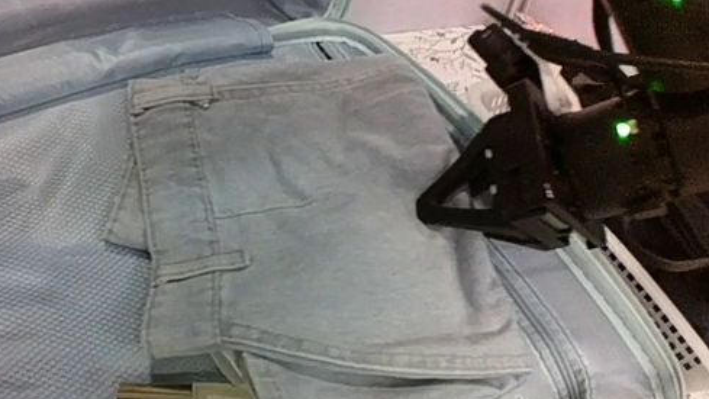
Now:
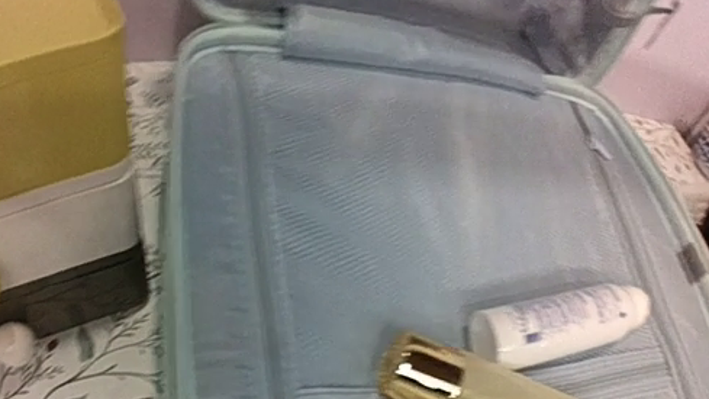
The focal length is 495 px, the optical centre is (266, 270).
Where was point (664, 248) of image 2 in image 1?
hidden
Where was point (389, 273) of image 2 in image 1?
[112, 317]
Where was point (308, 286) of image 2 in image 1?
[14, 366]
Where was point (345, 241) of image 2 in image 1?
[54, 300]
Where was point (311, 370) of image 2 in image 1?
out of view
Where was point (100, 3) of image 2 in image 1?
out of view
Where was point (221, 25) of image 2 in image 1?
out of view
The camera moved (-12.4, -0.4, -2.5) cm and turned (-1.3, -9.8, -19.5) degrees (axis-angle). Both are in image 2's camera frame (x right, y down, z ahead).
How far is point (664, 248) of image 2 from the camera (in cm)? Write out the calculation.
In image 1: hidden, so can't triangulate
Depth ~ 32.5 cm
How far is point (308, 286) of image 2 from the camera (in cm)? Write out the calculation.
In image 1: (14, 366)
Lens distortion: too large to triangulate
Depth ~ 28.2 cm
